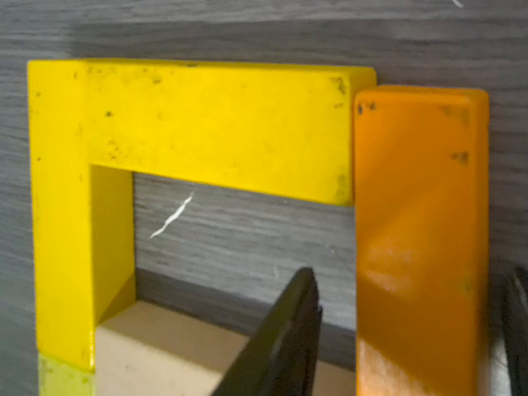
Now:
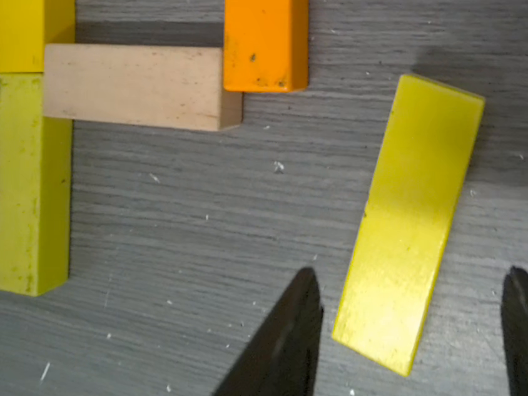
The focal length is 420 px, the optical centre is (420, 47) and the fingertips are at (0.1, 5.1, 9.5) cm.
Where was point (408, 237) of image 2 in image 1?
out of view
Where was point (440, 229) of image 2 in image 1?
out of view
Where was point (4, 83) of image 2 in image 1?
[48, 368]
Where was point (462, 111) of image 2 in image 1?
out of view
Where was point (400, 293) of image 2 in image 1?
out of view
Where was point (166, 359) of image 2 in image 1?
out of view
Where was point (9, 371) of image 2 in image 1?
out of view
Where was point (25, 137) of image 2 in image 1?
out of view
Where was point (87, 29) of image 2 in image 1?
[144, 282]
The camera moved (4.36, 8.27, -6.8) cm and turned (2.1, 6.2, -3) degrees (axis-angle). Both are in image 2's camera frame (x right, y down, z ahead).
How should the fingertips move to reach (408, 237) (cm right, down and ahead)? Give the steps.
Match in image 1: out of view, so can't triangulate
Depth by eye ≈ 13.8 cm
Right of the camera ≈ -0.4 cm
Down from the camera ≈ 5.8 cm
From the fingertips = (right, down, depth) - fingertips = (-0.4, 5.8, 13.8) - (0.1, 5.1, 9.5) = (-0.5, 0.7, 4.3) cm
If I closed now, would that point be between the fingertips? no
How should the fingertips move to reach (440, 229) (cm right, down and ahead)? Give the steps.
Match in image 1: out of view, so can't triangulate
Depth by eye ≈ 13.6 cm
Right of the camera ≈ 0.6 cm
Down from the camera ≈ 5.5 cm
From the fingertips = (right, down, depth) - fingertips = (0.6, 5.5, 13.6) - (0.1, 5.1, 9.5) = (0.5, 0.4, 4.1) cm
If I closed now, would that point be between the fingertips? no
